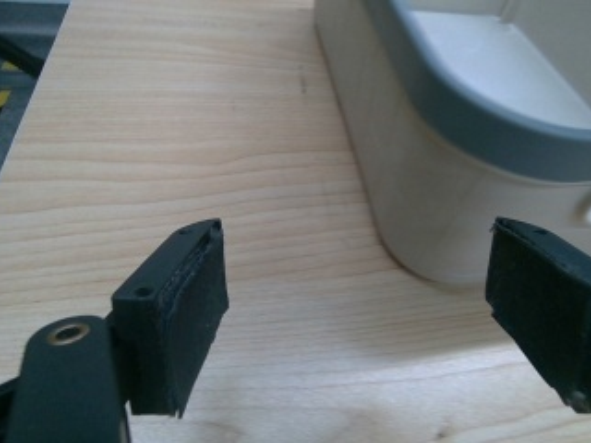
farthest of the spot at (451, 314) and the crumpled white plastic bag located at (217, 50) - No crumpled white plastic bag in this image
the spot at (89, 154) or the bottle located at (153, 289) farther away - Not visible
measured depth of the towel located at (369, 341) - Not in frame
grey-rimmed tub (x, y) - (516, 139)
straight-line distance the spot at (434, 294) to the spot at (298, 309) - 5.9 cm
